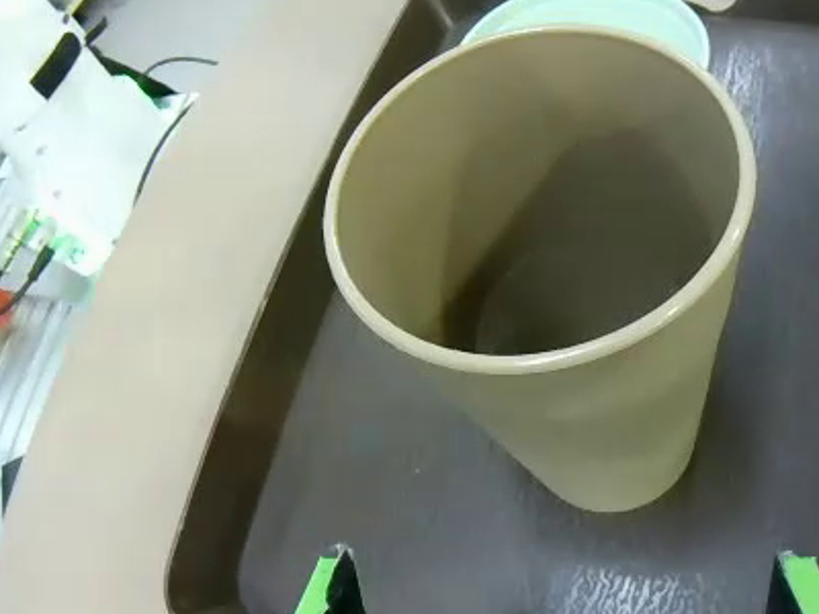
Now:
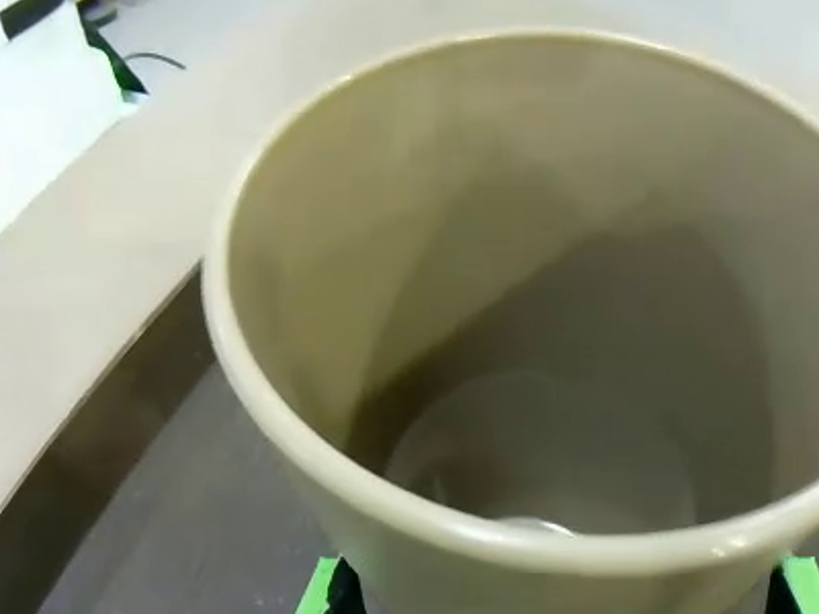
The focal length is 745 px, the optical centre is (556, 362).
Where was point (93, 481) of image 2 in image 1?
[261, 428]
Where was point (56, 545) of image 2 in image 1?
[247, 485]
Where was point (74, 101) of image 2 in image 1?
[119, 129]
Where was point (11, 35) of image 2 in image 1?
[47, 96]
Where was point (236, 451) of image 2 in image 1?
[365, 368]
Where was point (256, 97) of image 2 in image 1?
[283, 77]
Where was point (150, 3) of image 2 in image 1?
out of view
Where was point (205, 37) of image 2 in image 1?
[200, 11]
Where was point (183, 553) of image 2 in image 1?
[347, 457]
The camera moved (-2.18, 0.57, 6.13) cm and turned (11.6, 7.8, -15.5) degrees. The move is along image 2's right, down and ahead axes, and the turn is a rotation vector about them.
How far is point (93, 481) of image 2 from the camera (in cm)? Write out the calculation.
In image 1: (261, 428)
Lens distortion: too large to triangulate
Estimated depth ≈ 22.0 cm
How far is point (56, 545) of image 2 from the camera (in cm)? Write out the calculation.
In image 1: (247, 485)
Lens distortion: too large to triangulate
Estimated depth ≈ 20.7 cm
